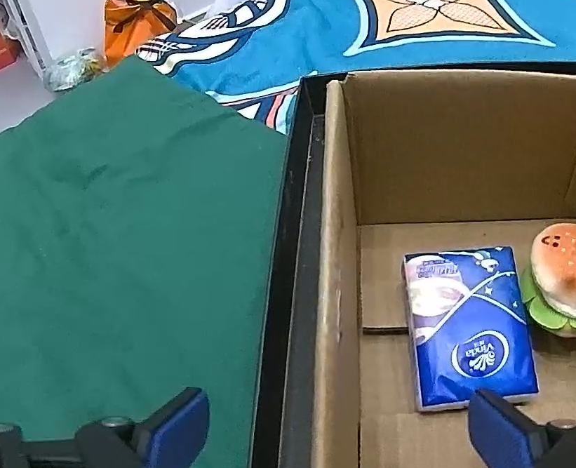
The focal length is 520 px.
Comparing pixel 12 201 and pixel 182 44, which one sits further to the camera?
pixel 182 44

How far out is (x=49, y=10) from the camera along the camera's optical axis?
46.93 inches

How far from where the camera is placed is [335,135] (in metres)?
0.20

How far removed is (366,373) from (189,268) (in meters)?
0.13

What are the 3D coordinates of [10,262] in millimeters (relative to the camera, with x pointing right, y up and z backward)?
(-206, -17, -347)

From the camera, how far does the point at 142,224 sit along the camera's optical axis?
34.5 centimetres

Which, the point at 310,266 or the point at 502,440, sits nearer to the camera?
the point at 502,440

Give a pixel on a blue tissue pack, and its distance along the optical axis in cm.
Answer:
(470, 323), 20.8 cm

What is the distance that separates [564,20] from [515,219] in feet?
0.95

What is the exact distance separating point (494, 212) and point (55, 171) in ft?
1.11

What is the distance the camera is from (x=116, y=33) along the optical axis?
121.5 centimetres

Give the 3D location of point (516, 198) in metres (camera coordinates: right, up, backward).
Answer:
(0.121, 0.020, -0.260)

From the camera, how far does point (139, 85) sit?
468mm

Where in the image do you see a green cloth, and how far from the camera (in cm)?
(31,259), 34.4 cm

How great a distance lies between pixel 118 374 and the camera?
0.27 meters

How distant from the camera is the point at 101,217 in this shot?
1.177 ft

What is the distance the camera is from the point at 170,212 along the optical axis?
346 millimetres

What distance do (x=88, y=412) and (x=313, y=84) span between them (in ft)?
0.85

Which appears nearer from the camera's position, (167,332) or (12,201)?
(167,332)
